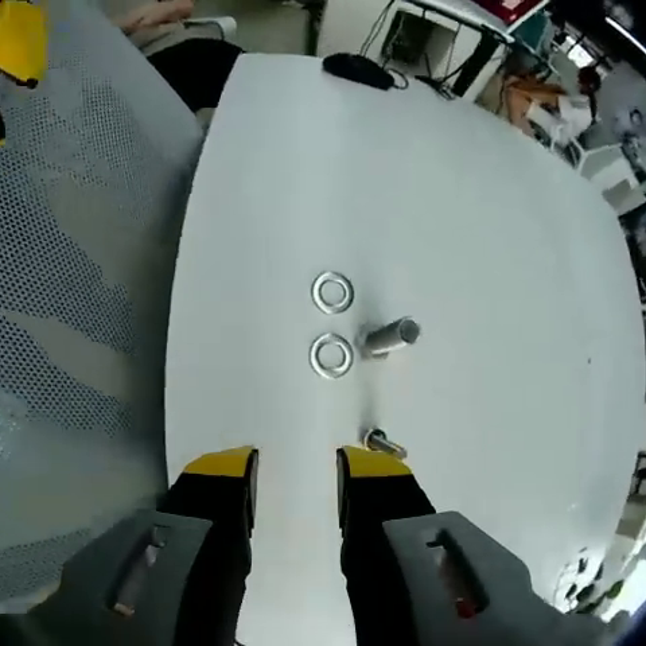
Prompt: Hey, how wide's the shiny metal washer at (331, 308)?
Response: 3.6 cm

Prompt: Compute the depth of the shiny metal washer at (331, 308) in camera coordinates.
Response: 24.2 cm

